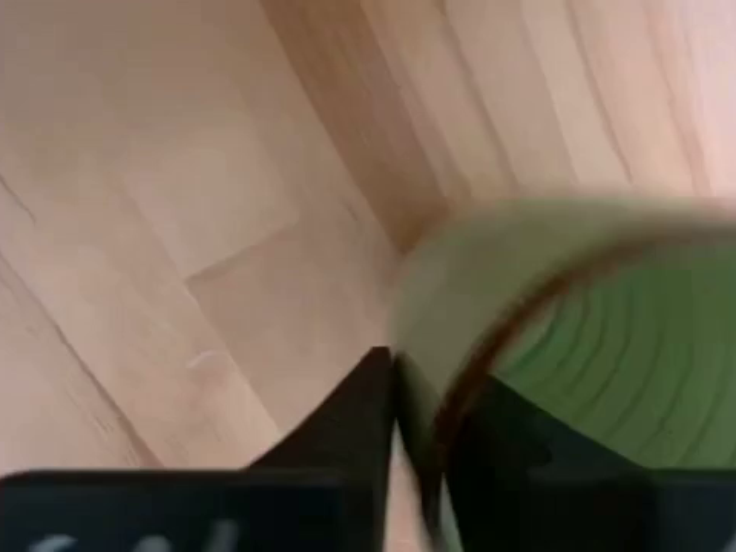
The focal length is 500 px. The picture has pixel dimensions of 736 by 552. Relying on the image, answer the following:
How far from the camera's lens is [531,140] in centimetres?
17.2

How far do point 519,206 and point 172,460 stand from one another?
0.163m

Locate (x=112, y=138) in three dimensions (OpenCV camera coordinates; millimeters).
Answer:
(-82, -44, 159)

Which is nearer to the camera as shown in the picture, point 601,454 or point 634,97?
point 601,454

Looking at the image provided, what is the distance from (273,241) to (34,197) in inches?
3.06

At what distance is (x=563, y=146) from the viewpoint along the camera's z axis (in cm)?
17.4

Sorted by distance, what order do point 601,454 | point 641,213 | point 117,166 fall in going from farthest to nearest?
point 641,213, point 117,166, point 601,454

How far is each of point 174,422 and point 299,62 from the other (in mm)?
137

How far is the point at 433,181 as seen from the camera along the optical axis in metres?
0.173

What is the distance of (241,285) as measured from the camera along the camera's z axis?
176 mm

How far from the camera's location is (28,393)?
178 millimetres

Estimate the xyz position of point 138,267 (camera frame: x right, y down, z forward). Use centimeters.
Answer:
(-7.9, -0.3, 17.0)

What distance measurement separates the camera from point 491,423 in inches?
2.76

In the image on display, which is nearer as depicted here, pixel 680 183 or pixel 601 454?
pixel 601 454

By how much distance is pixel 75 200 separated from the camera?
162mm

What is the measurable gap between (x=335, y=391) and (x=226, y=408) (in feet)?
0.402

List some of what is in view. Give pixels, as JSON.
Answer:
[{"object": "light green mug", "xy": [618, 368]}]

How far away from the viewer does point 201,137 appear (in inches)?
6.37
